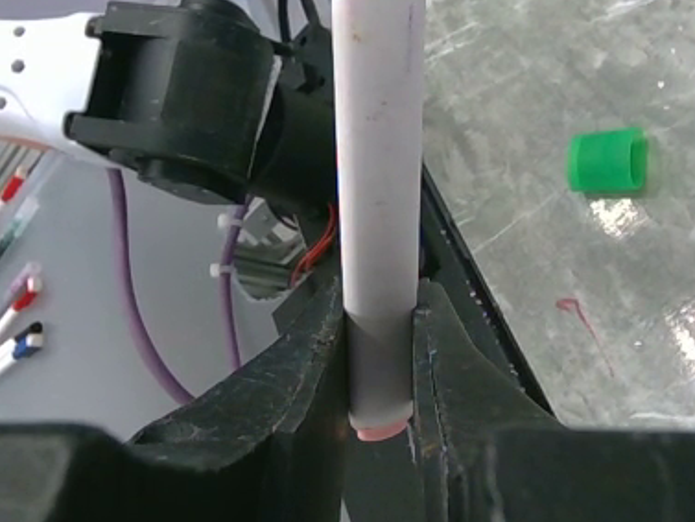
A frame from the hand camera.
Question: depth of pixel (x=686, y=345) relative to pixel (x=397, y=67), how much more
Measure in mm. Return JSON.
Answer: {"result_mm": 175}

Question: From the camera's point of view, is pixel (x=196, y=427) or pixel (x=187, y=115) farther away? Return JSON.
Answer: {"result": "pixel (x=187, y=115)"}

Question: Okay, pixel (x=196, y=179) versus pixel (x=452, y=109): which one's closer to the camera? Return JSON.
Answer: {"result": "pixel (x=196, y=179)"}

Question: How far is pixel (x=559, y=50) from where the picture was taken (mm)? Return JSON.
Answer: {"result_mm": 337}

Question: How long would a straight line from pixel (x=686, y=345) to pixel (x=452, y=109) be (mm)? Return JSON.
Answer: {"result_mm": 172}

